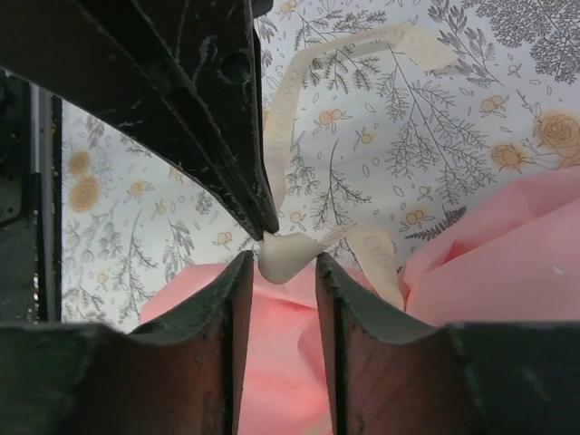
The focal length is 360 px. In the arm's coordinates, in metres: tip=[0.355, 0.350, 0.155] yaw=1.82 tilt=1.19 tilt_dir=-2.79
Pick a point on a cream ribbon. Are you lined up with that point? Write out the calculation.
Cream ribbon: at (285, 254)
Spot straight below the gripper: (283, 260)
Gap right in the picture ≈ 0.003 m
Gap up in the picture ≈ 0.000 m
Picture right, in the arm's axes = (cos(yaw), sin(yaw)) = (cos(1.82), sin(1.82)) = (-0.247, 0.969)
Picture up, in the arm's axes = (-sin(yaw), cos(yaw)) = (-0.969, -0.247)
Move = gap right * picture right + gap up * picture up = 0.003 * (-0.247, 0.969) + 0.000 * (-0.969, -0.247) = (-0.001, 0.003) m
Target = tip + move = (0.355, 0.350) + (-0.001, 0.003) = (0.354, 0.353) m
Distance to move = sqrt((-0.001)^2 + 0.003^2) = 0.003 m
Lined up (within 0.02 m)? 0.003 < 0.02, so yes
